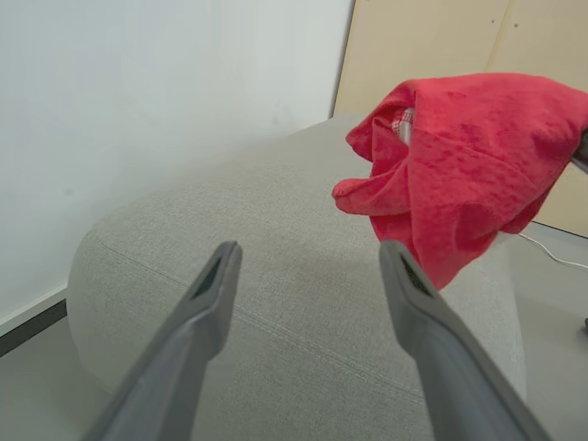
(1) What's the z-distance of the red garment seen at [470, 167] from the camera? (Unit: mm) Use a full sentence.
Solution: The red garment seen at [470, 167] appears at a camera distance of 192 mm.
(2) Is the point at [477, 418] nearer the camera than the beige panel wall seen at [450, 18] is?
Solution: yep
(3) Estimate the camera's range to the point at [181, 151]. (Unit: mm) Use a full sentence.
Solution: In this image, the depth of the point at [181, 151] is roughly 851 mm.
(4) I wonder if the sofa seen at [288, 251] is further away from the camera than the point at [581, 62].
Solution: nope
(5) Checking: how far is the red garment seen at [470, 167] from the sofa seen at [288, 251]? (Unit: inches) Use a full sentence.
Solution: In the real scene, the red garment seen at [470, 167] and the sofa seen at [288, 251] are separated by 9.6 in, point to point.
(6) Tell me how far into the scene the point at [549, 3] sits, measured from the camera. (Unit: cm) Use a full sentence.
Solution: The point at [549, 3] has a depth from the camera of 112.8 cm.
